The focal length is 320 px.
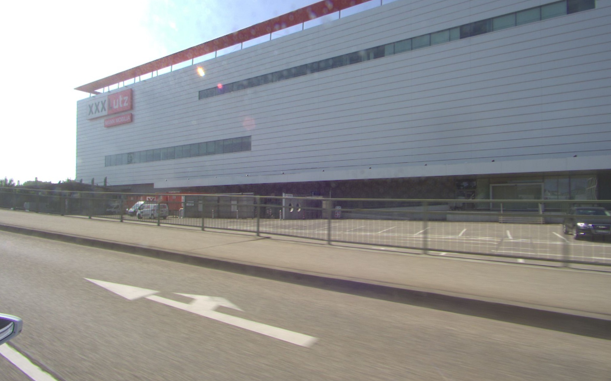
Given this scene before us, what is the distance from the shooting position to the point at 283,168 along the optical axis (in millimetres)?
50074

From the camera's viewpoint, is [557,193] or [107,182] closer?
[557,193]

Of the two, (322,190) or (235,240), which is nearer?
(235,240)

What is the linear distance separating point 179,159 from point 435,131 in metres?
46.7

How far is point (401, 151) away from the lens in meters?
41.0

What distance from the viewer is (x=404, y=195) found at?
41375mm

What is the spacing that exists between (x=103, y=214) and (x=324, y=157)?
34721 millimetres

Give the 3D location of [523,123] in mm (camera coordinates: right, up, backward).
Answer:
(23623, 6940, -34681)

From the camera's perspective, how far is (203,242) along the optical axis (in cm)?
872

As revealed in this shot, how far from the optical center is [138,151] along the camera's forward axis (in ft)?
227

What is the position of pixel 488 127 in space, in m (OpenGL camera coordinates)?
(20.73, 6.89, -36.34)

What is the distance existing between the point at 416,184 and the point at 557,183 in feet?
46.3

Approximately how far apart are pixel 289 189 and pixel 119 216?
121ft

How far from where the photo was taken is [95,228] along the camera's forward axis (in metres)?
11.4

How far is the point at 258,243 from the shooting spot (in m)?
8.82

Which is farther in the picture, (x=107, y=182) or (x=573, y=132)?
(x=107, y=182)

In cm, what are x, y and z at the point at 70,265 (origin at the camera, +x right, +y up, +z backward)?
(-502, -154, -678)

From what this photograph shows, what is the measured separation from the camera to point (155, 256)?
7.66 m

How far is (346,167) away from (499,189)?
18.6 metres

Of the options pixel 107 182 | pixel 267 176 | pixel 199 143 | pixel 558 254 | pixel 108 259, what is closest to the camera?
pixel 108 259

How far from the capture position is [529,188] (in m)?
34.0

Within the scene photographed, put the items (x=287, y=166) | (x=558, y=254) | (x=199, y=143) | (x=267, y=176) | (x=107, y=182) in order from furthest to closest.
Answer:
1. (x=107, y=182)
2. (x=199, y=143)
3. (x=287, y=166)
4. (x=267, y=176)
5. (x=558, y=254)

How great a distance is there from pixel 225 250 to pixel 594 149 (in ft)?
129
